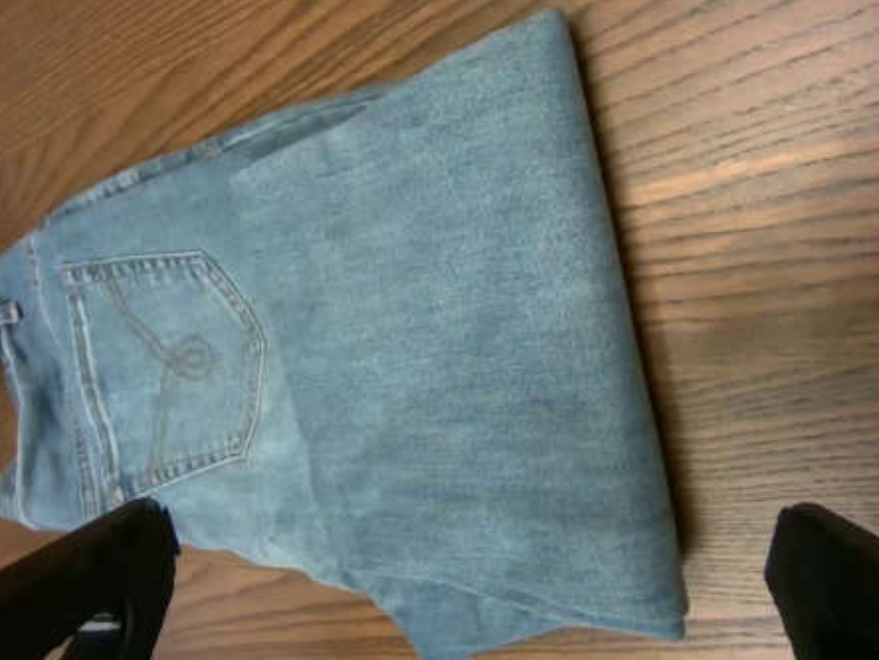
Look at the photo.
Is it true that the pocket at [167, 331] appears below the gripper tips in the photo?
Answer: No
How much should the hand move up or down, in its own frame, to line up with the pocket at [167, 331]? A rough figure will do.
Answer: 4 inches down
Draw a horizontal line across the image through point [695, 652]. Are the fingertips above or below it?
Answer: Above
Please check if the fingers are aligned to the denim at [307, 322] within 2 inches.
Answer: No
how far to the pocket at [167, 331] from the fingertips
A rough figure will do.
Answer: About 12 inches
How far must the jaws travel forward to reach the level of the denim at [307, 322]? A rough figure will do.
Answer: About 7 inches
